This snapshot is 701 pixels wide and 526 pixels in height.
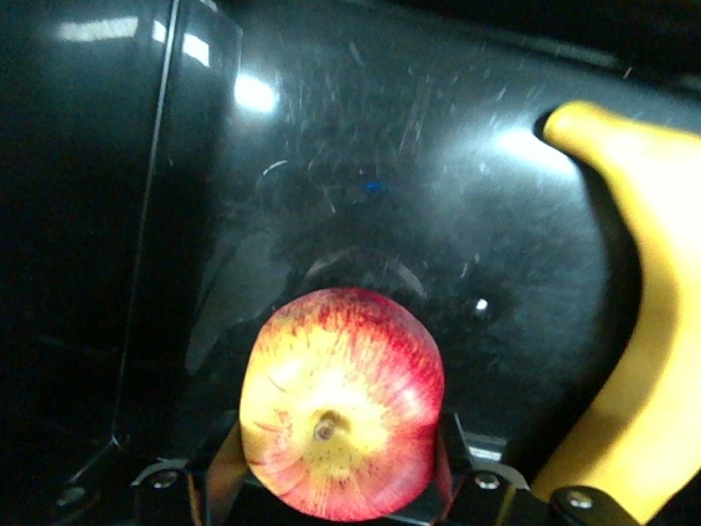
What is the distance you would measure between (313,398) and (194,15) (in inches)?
6.18

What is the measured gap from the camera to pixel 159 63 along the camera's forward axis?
19.4 cm

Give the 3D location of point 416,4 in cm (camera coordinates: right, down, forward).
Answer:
(2.5, -9.8, 18.2)

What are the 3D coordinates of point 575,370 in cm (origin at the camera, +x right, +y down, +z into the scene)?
(9.8, 4.7, 20.5)

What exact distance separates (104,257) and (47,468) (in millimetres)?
85

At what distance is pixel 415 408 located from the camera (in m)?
0.14

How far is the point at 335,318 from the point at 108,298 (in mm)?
110

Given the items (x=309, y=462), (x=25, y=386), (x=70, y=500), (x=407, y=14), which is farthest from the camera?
(x=407, y=14)

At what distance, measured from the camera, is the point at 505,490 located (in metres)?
0.11

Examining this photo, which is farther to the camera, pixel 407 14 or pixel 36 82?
pixel 407 14

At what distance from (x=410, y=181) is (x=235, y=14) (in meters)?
0.10

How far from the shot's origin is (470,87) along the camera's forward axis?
18.9 centimetres

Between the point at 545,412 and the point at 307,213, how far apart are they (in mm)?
137

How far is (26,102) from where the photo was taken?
13.8 cm

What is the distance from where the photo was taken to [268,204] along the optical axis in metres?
0.20

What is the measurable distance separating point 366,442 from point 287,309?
0.155 ft

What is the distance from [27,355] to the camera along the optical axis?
0.16m

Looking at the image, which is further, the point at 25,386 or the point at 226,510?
the point at 25,386

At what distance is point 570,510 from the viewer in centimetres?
10.2

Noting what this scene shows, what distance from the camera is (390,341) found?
0.460 ft

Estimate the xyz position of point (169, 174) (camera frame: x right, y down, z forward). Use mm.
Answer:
(-76, -37, 205)

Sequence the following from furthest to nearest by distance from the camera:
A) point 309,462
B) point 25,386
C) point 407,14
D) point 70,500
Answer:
point 407,14
point 25,386
point 309,462
point 70,500

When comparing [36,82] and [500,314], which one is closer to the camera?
[36,82]
